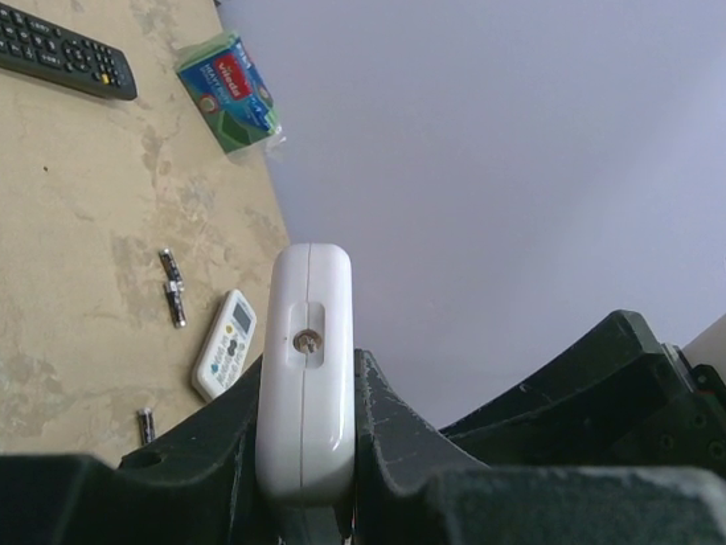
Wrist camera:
Query: From where this photo was taken, how far away is the surface at (x=17, y=319)? I need it in centimetres. A rough figure will do. Format: JSON
Result: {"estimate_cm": 32}
Query: Quick one: the small white remote control @ (x=226, y=344) or the surface at (x=376, y=426), which is farther out from the camera? Format: JSON
Result: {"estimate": "small white remote control @ (x=226, y=344)"}
Query: Distance of the surface at (x=667, y=336) from the lens? I need it in centimetres. A rough figure will do. Format: JSON
Result: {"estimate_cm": 70}
Query: distance camera the surface at (x=515, y=291)
I need it in centimetres. A rough figure will do. Format: JSON
Result: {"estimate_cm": 75}
Query: How far away does the surface at (x=336, y=412) sit from the point where this was shot? I need it in centimetres. A rough figure will do. Format: JSON
Result: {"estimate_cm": 9}
Query: Tell me how far into the scene the surface at (x=143, y=352) sits, measured from the camera. I need it in centimetres. A rough figure will do. Format: JSON
Result: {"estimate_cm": 41}
Query: What's the camera depth reading for the surface at (x=76, y=105)? I need it in centimetres. A rough figure will do. Format: JSON
Result: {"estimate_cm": 42}
